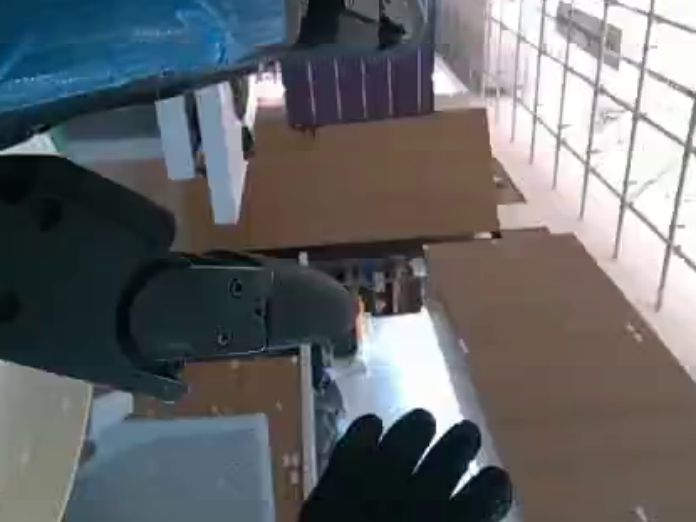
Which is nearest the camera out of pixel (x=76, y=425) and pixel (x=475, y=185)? pixel (x=76, y=425)
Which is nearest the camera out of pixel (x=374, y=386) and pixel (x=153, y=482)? pixel (x=153, y=482)
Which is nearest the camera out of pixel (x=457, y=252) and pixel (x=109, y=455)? pixel (x=109, y=455)
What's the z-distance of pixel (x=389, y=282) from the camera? 3.62m
